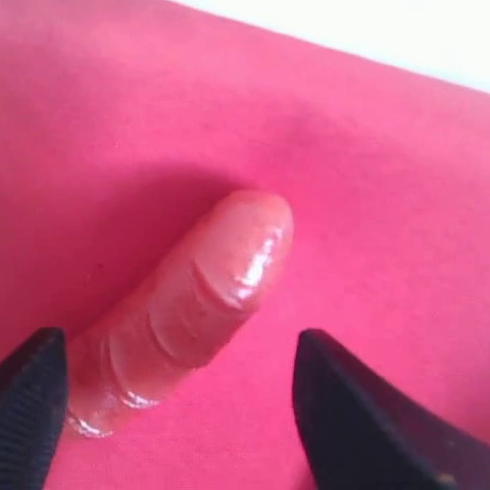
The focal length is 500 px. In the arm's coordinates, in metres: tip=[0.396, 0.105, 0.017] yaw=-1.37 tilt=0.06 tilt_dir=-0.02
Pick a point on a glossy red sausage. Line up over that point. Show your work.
Glossy red sausage: at (201, 296)
Where the gripper would land: (184, 359)
Offset right in the picture ≈ 0.003 m
Offset up in the picture ≈ 0.017 m
Picture right, in the arm's axes = (cos(yaw), sin(yaw)) = (cos(-1.37), sin(-1.37)) = (0.199, -0.980)
Picture up, in the arm's axes = (-sin(yaw), cos(yaw)) = (0.980, 0.199)
Move = offset right * picture right + offset up * picture up = 0.003 * (0.199, -0.980) + 0.017 * (0.980, 0.199) = (0.017, 0.000) m
Target = tip + move = (0.396, 0.105) + (0.017, 0.000) = (0.413, 0.105) m
Distance to move = sqrt(0.017^2 + 0.000^2) = 0.017 m
Already lined up (within 0.02 m)? 0.017 < 0.02, so yes
